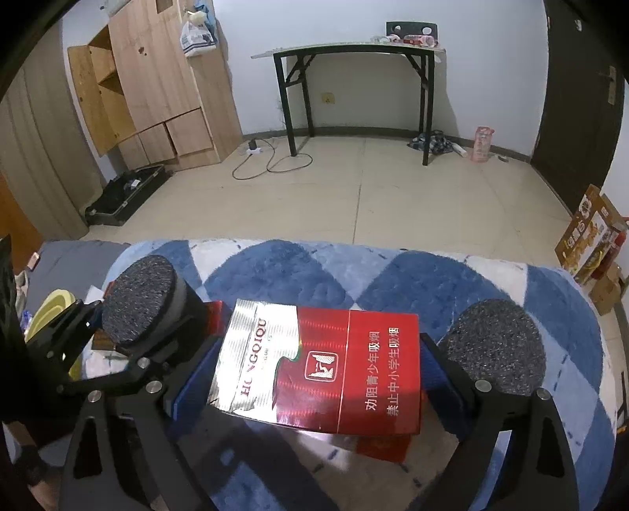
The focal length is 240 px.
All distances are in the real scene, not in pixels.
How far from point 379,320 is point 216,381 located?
3.06 inches

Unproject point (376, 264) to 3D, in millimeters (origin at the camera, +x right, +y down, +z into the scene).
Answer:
(50, -3, 204)

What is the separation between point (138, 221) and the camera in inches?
48.55

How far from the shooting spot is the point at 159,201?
134.5 cm

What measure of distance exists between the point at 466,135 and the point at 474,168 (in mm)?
398

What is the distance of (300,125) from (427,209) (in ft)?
3.891

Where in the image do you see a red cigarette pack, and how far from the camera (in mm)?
[334,370], 94 mm

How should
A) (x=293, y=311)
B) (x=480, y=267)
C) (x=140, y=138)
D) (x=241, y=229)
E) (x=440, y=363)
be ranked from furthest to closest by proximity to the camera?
(x=140, y=138) > (x=241, y=229) > (x=480, y=267) > (x=293, y=311) > (x=440, y=363)

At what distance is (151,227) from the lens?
1158 millimetres

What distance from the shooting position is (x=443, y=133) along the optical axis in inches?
54.89

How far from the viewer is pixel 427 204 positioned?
1.005 meters

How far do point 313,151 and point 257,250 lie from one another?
1.403 m

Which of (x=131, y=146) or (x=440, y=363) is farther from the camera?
(x=131, y=146)

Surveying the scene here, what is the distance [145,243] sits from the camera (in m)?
0.286

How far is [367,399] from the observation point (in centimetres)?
8.5

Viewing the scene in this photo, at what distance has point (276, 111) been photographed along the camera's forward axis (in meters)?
1.533

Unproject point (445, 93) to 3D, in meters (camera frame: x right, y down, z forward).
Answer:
(0.869, -1.189, 1.159)

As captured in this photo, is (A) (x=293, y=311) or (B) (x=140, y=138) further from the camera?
(B) (x=140, y=138)
